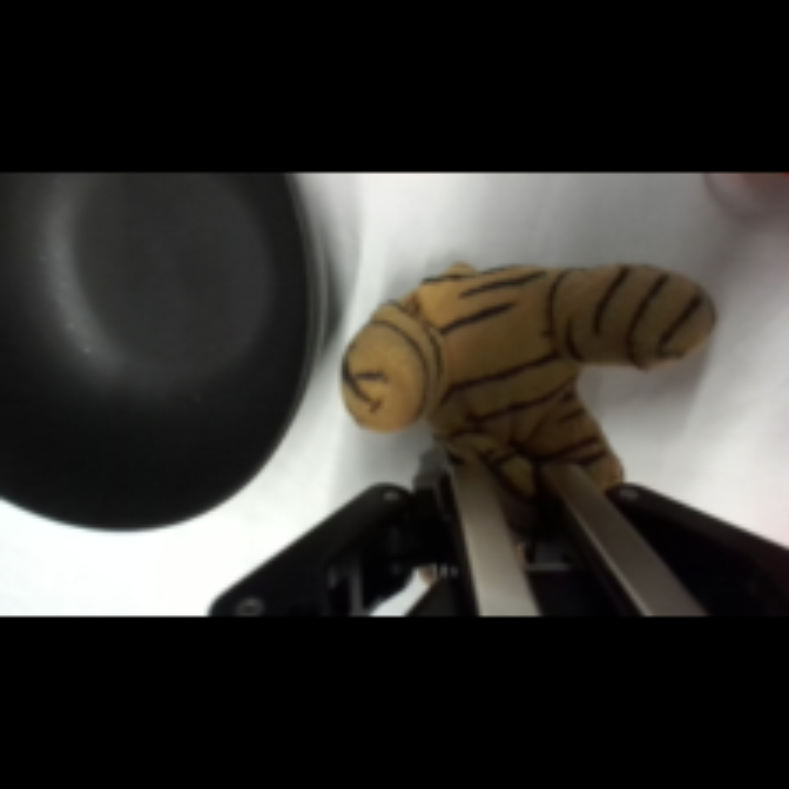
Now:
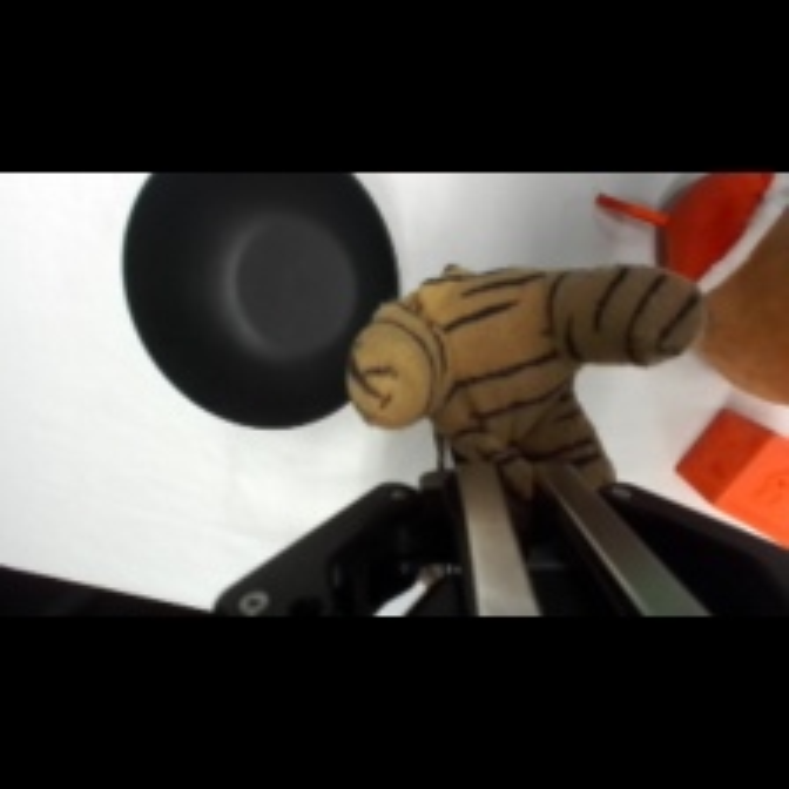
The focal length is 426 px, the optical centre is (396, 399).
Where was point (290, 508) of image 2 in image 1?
[186, 597]
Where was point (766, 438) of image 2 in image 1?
out of view
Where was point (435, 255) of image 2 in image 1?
[411, 228]
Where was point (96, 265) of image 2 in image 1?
out of view
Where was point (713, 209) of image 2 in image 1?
out of view
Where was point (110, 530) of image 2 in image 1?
out of view
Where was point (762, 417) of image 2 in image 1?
out of view
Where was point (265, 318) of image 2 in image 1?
[128, 320]
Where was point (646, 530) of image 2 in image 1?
on the gripper
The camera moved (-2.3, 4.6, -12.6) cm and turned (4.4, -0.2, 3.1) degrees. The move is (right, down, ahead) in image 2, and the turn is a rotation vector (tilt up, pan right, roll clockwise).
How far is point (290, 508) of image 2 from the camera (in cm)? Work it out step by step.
Match in image 1: (186, 597)
Lens distortion: small
Without the rotation = (186, 597) rotated by (-4.4, 0.2, -3.1) degrees = (192, 650)
Disparity in y = 650 − 508 = 142 px
Pixels from centre = 650 − 399 = 251 px
Depth = (focal length × move down − pixels from centre × move ahead) ÷ disparity = (426 × 4.6 − 251 × (-12.6)) ÷ 142 = (1959.6 − (-3162.6)) ÷ 142 = 5122.2 ÷ 142 = 36.1 cm
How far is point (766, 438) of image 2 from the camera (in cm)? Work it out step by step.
Match in image 1: out of view, so can't triangulate
Depth by eye ≈ 24.7 cm
